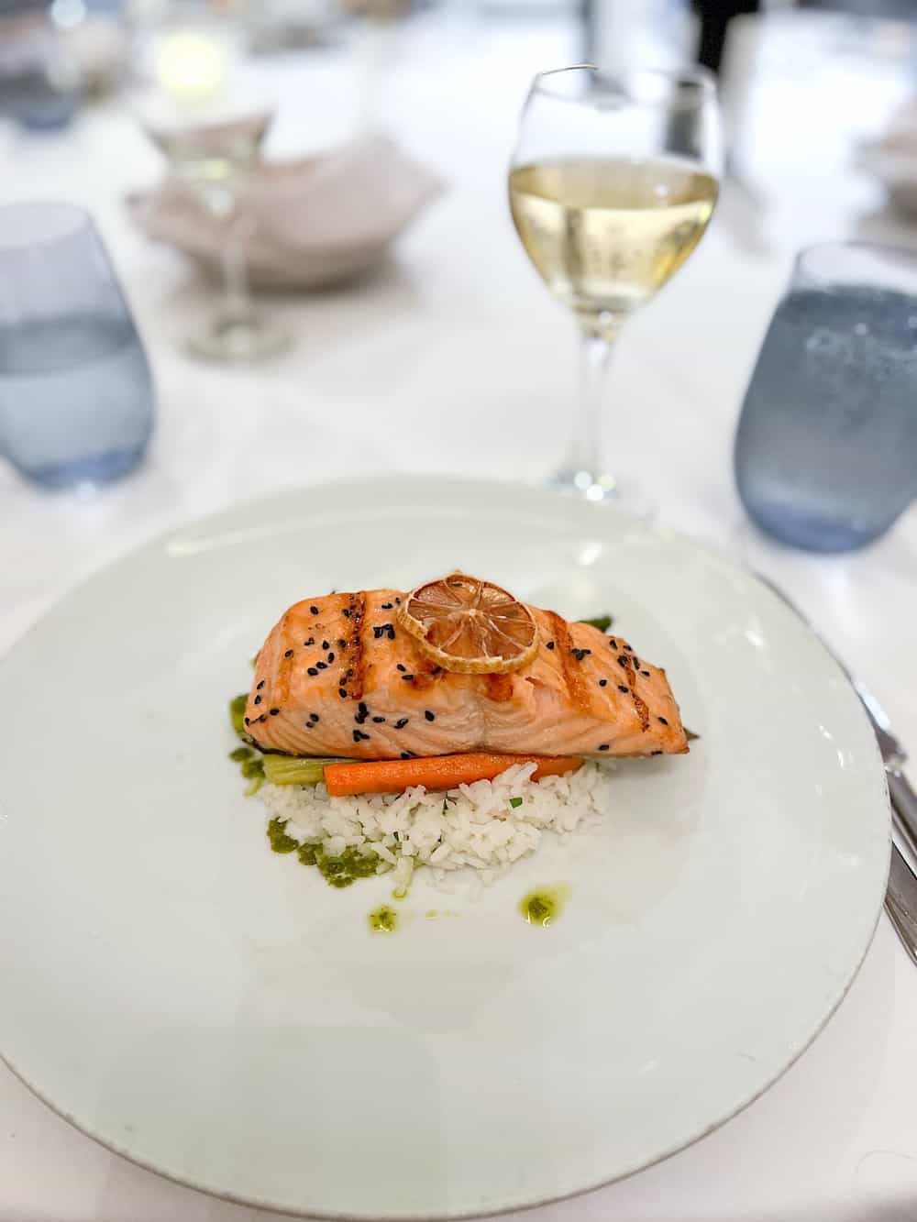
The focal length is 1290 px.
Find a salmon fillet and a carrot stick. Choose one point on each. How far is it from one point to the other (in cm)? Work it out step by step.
Salmon fillet: pixel (447, 711), depth ≈ 41.8 cm
Carrot stick: pixel (436, 771), depth ≈ 42.8 cm
Gap across the image ≈ 2.1 cm
Depth gap = 42.8 - 41.8 = 1.0 cm
Distance = sqrt(gap across the image^2 + depth gap^2) = sqrt(2.1^2 + 1.0^2) = 2.3 cm
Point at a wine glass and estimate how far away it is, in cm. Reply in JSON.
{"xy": [612, 212], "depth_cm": 50.4}
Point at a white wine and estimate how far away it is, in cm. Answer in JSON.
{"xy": [611, 228], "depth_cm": 50.6}
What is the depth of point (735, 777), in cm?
41.2
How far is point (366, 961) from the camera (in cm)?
37.0
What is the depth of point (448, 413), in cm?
64.3
